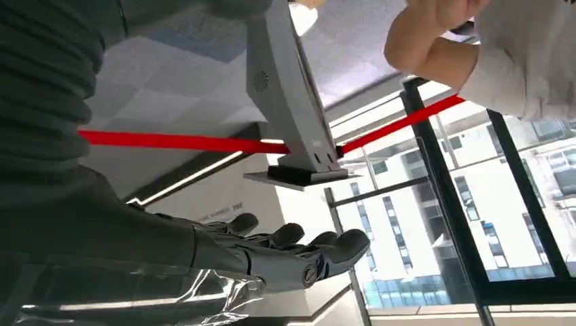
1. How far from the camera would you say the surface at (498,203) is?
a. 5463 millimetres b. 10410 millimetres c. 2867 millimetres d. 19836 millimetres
c
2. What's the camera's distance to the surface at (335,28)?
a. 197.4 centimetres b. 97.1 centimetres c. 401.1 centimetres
a
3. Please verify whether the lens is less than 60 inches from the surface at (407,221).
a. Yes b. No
b
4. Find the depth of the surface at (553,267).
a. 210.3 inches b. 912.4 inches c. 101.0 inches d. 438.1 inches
c
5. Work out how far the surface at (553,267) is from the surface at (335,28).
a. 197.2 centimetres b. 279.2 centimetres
b
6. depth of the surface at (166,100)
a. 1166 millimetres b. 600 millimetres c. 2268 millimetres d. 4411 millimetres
c
